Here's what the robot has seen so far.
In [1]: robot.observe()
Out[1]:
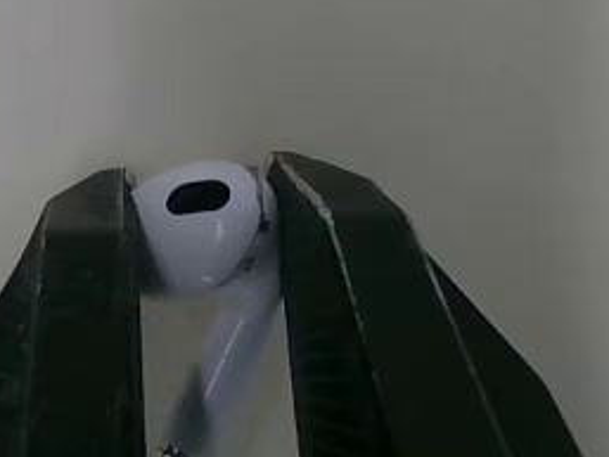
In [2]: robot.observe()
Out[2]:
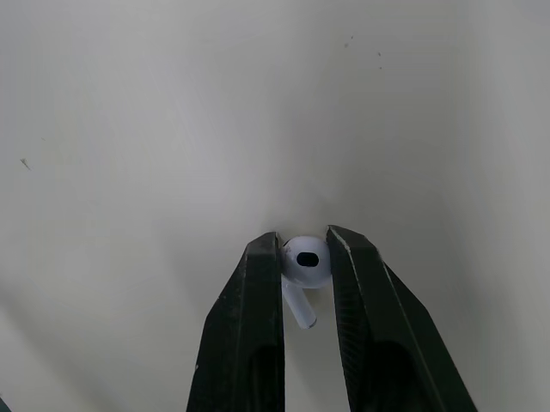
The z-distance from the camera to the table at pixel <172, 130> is 10 cm.
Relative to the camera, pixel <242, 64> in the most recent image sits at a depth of 9 cm.
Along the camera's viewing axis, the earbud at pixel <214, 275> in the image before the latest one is 9 cm out.
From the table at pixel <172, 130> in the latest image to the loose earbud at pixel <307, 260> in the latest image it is 6 cm.
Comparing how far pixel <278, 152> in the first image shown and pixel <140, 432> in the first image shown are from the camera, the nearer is pixel <140, 432> in the first image shown.
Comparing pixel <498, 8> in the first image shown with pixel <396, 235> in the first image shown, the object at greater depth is pixel <498, 8> in the first image shown.
